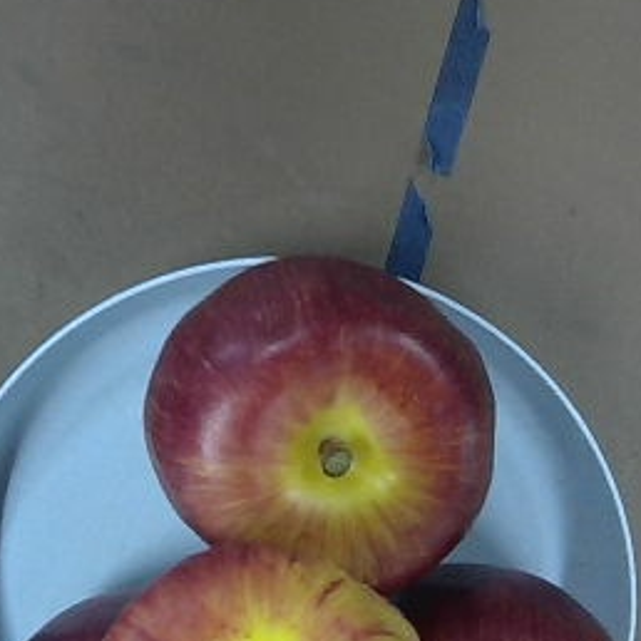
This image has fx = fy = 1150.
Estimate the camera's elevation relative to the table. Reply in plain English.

The camera is at 30.0 centimeters.

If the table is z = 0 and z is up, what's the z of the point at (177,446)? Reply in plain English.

Its height is 6.8 centimeters.

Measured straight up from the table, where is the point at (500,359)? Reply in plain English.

It's 1.9 centimeters up.

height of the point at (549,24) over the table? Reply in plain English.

It's 0.0 centimeters up.

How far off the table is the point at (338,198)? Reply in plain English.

Its height is 0.0 centimeters.

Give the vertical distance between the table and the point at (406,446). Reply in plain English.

Its height is 7.1 centimeters.

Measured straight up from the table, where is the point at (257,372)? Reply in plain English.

It's 7.1 centimeters up.

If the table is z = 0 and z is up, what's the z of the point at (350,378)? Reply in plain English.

It's 7.1 centimeters up.

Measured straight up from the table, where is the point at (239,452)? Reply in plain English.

It's 7.3 centimeters up.

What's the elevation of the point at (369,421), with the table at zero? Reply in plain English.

Its height is 7.1 centimeters.

